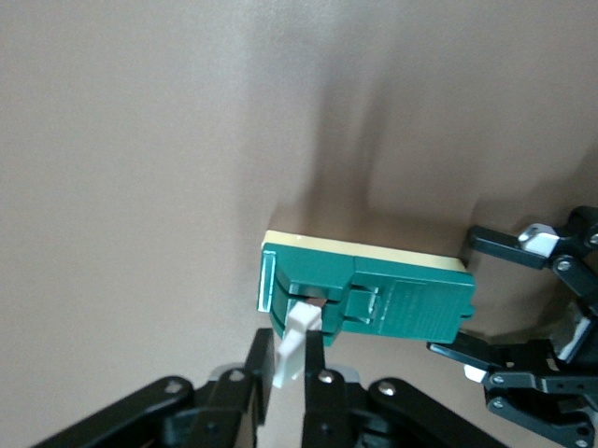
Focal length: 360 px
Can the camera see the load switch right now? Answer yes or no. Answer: Yes
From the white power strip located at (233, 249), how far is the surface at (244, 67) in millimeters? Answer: I'd need a view that shows the white power strip, and this one doesn't.
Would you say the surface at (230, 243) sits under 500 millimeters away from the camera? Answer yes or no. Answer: Yes
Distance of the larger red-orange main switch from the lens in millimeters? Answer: I can't spot any larger red-orange main switch.
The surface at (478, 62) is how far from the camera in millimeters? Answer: About 173 millimeters
